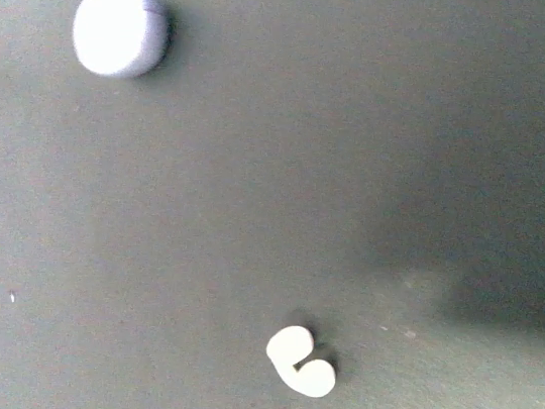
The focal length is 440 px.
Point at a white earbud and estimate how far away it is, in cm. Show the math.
Location: (311, 380)
Endpoints: (280, 331), (322, 396)
Size in the image = √((322 − 280)² + (396 − 331)²) = 77 px
Real size ≈ 2.8 cm
Depth = focal length × real size ÷ size in the image = 440 × 2.8 ÷ 77 = 16.0 cm
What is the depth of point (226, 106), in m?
0.203
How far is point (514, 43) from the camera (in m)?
0.126
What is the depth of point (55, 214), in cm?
31.7
